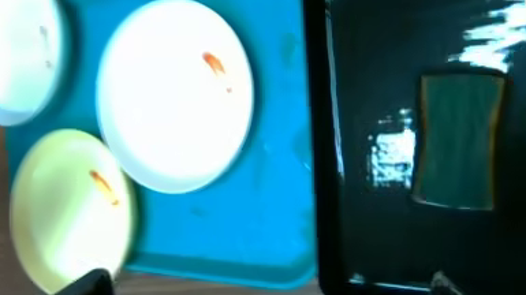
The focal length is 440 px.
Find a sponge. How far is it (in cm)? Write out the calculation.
Location: (461, 141)
Opposite edges: (453, 208), (463, 73)
Size in pixels = sqrt((463 - 453)^2 + (208 - 73)^2) = 135 px
Real size: about 10.0 cm
Distance from the camera = focal length * real size / size in pixels = 440 * 10.0 / 135 = 32.6 cm
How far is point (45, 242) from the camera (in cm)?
51.9
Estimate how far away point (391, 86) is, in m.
0.35
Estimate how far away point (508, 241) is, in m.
0.32
